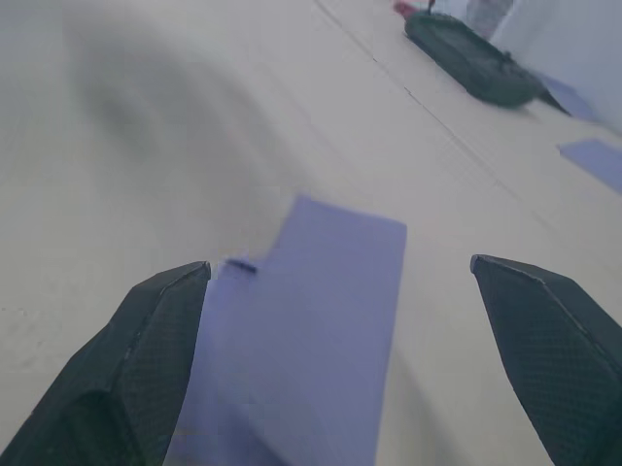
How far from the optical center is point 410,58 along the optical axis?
421 millimetres

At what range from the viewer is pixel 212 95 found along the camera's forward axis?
0.768 feet

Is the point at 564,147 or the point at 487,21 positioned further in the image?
the point at 487,21

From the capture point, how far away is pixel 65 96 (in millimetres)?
186

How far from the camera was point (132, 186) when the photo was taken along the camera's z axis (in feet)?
0.542

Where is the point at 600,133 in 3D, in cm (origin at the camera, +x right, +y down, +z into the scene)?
(36.2, -12.2, 47.0)

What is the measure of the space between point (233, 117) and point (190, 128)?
1.20 inches

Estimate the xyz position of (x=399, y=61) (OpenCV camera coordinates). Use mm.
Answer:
(94, -179, 401)

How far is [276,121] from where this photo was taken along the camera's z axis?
0.776 ft

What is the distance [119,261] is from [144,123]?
0.291ft

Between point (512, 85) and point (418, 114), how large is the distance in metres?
0.144

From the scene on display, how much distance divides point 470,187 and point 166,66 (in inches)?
8.47

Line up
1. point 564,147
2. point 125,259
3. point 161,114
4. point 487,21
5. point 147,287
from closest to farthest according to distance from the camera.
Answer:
point 147,287
point 125,259
point 161,114
point 564,147
point 487,21

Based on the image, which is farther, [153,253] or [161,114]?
[161,114]

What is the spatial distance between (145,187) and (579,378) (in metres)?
0.164

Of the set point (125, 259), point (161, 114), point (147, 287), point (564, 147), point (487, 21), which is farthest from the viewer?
point (487, 21)

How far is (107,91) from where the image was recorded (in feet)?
0.659

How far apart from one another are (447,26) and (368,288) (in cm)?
42.7

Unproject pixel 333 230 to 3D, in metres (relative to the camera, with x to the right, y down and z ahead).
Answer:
(0.011, 0.000, 0.183)

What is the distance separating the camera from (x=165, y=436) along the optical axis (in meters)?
0.071

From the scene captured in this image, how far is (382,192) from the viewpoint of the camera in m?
0.219

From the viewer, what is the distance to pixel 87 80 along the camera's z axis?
200 mm

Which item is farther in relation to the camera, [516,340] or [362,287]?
[362,287]
